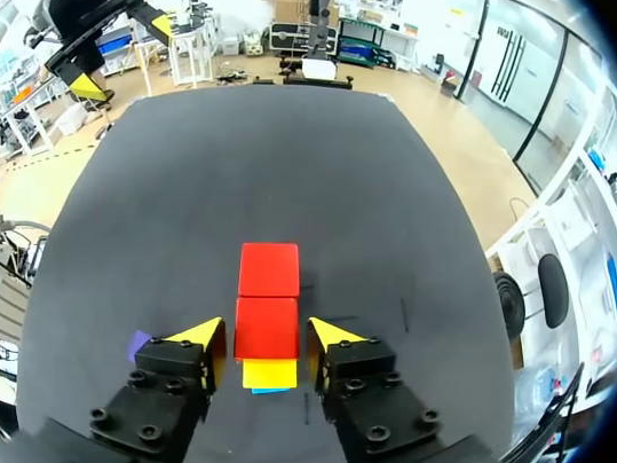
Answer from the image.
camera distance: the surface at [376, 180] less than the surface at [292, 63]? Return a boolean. True
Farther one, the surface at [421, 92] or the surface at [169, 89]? The surface at [421, 92]
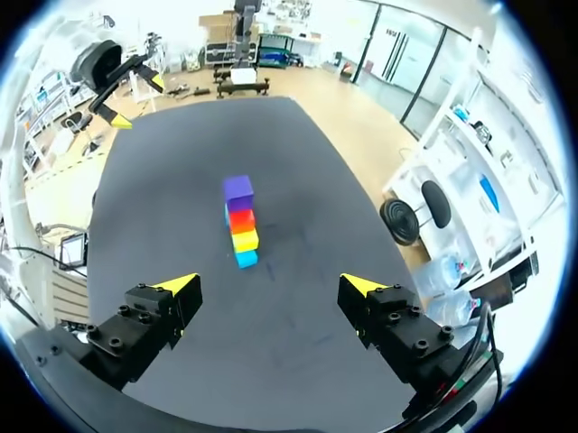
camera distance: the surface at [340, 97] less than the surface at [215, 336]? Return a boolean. False
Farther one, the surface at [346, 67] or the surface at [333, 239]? The surface at [346, 67]
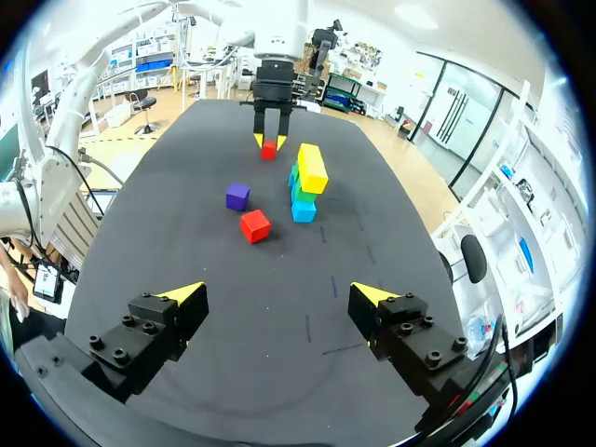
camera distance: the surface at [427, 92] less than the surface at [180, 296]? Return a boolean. False
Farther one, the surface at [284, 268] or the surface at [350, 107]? The surface at [350, 107]
